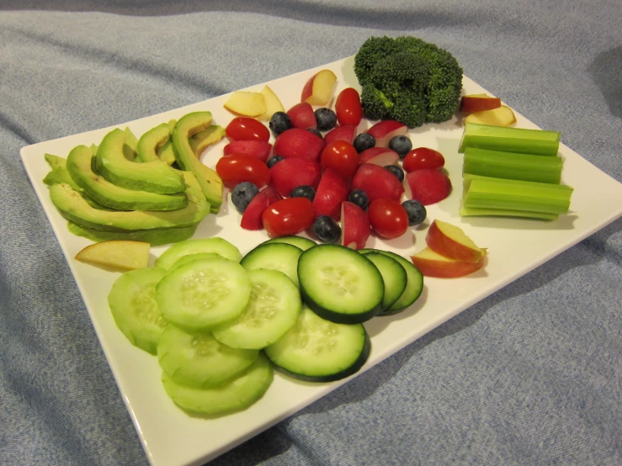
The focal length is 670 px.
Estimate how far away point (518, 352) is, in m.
0.377
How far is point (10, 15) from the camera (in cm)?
58.4
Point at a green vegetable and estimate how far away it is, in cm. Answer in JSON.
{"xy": [407, 81], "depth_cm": 48.4}
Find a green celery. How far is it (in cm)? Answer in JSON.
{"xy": [513, 166], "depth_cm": 43.0}
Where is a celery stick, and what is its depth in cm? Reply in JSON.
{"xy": [510, 140], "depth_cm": 44.3}
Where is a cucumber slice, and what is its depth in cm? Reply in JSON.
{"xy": [224, 392], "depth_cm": 31.8}
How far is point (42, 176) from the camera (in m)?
0.409
